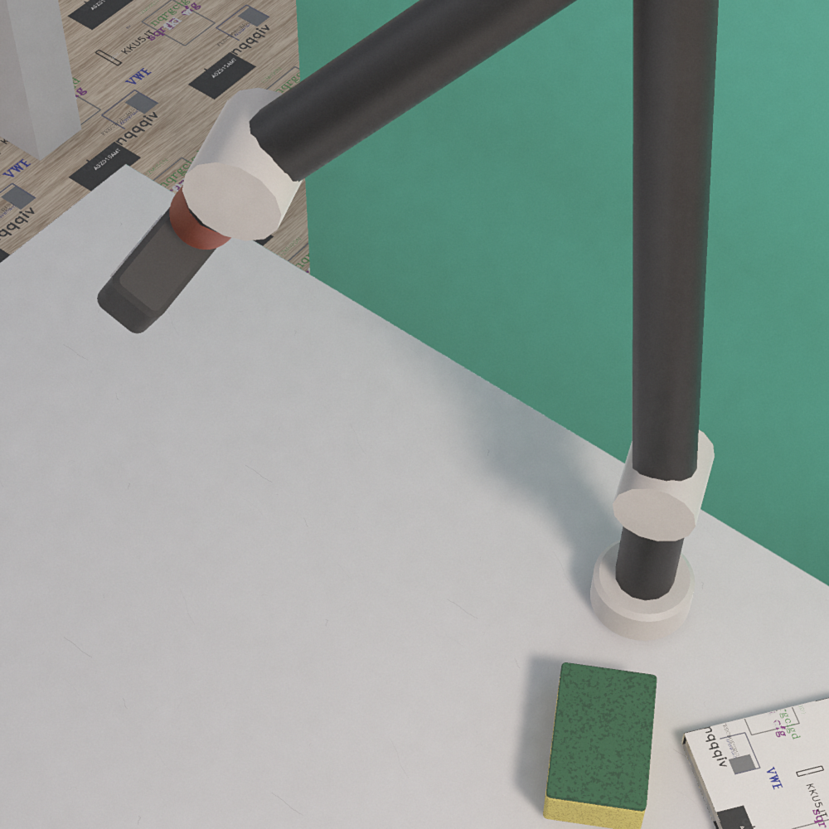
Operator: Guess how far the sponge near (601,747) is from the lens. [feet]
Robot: 4.1 feet
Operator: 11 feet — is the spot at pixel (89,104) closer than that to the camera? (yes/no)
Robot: yes
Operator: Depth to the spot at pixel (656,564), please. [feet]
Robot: 4.2 feet
